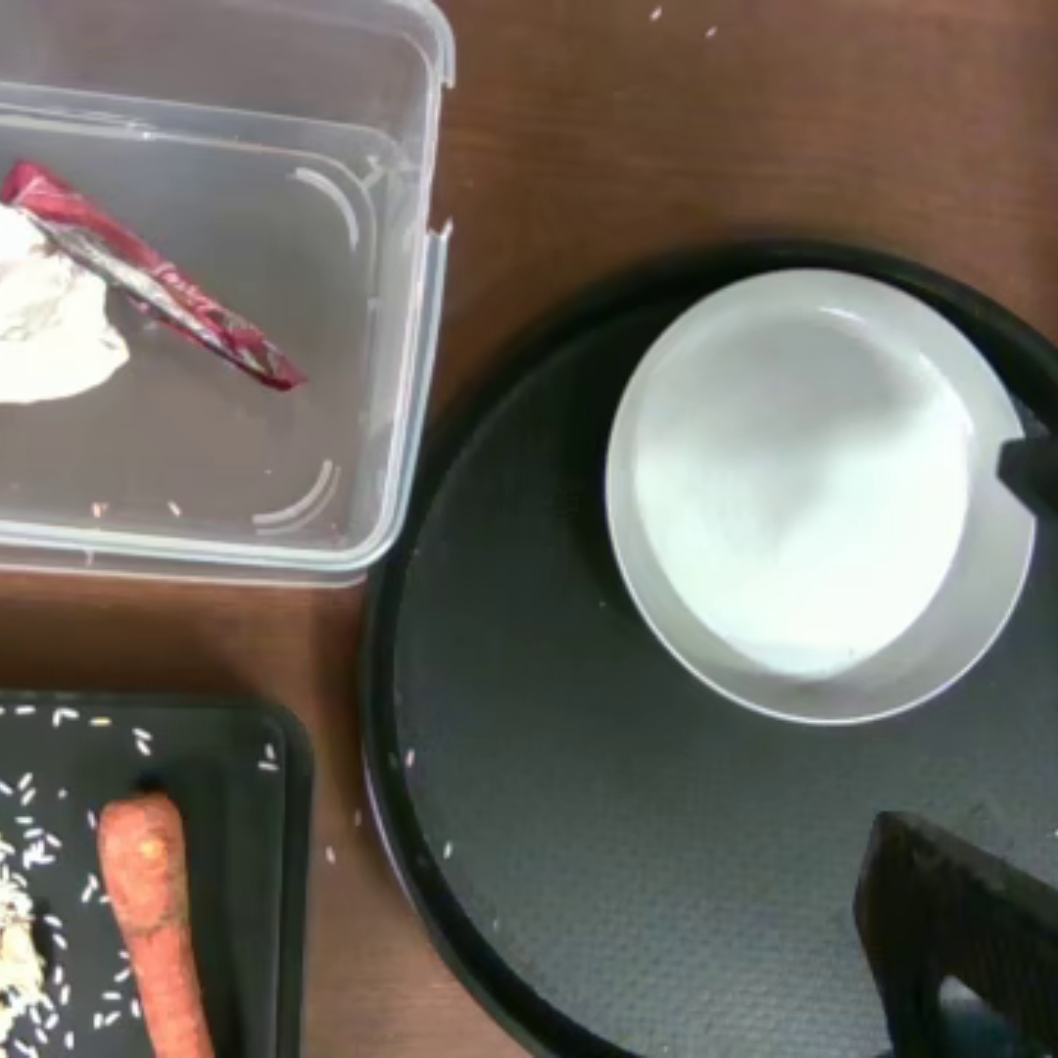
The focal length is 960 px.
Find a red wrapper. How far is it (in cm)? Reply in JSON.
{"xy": [113, 251], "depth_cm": 35.2}
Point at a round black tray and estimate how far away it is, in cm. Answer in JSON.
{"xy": [627, 824], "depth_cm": 38.7}
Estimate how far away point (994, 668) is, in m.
0.412
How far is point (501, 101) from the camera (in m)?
0.415
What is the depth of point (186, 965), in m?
0.344
